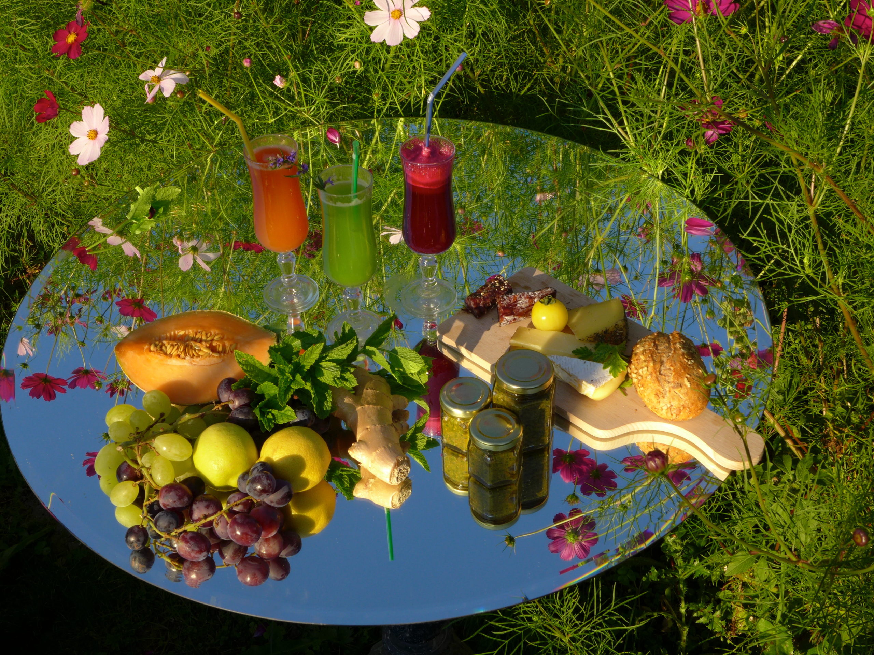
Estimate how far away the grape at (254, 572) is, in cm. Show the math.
Opposite edges: (236, 571), (269, 571)
Real size ≈ 2.7 cm
Apparent size = 269 - 236 = 33 px
Focal length ≈ 1180 px
Depth = focal length · real size / apparent size = 1180 · 2.7 / 33 = 96.5 cm
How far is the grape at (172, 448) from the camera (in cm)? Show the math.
Opposite edges: (153, 446), (192, 446)
Real size ≈ 3.5 cm
Apparent size = 192 - 153 = 39 px
Depth = focal length · real size / apparent size = 1180 · 3.5 / 39 = 105.9 cm
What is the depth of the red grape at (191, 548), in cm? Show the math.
Opposite edges: (175, 545), (211, 545)
Real size ≈ 2.9 cm
Apparent size = 211 - 175 = 36 px
Depth = focal length · real size / apparent size = 1180 · 2.9 / 36 = 95.1 cm
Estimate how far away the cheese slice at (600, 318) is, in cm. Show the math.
Opposite edges: (567, 322), (627, 322)
Real size ≈ 5.8 cm
Apparent size = 627 - 567 = 60 px
Depth = focal length · real size / apparent size = 1180 · 5.8 / 60 = 114.1 cm
